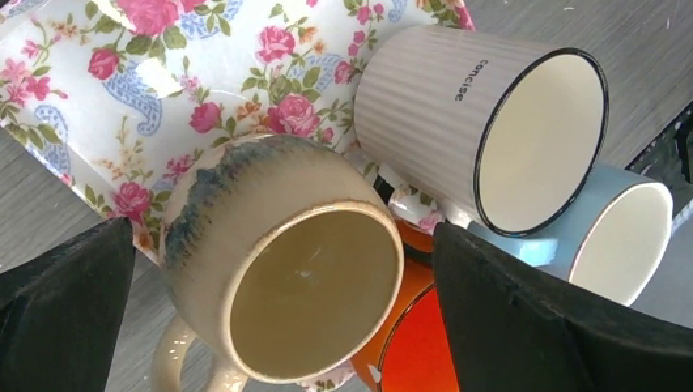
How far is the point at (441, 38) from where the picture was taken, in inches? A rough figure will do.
Roughly 11 inches.
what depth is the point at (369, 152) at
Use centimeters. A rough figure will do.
Roughly 31 centimeters.
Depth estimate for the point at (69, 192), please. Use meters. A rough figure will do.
Around 0.25 meters.
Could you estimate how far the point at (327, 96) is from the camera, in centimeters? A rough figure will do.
Approximately 30 centimeters.
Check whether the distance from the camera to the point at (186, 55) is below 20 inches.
yes
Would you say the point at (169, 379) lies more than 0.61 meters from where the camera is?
no
